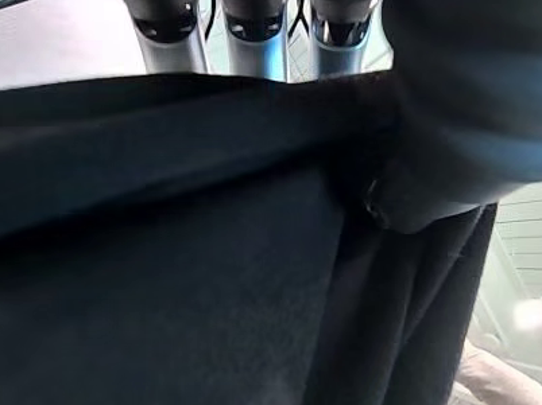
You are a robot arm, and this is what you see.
Tell me the distance from the viewpoint to the spot at <146, 303>.
99 millimeters
The spot at <248, 58> or the spot at <219, 337>, which one's closer?
the spot at <219, 337>
How far is the spot at <248, 58> away from the spot at <135, 111>?
61 millimeters
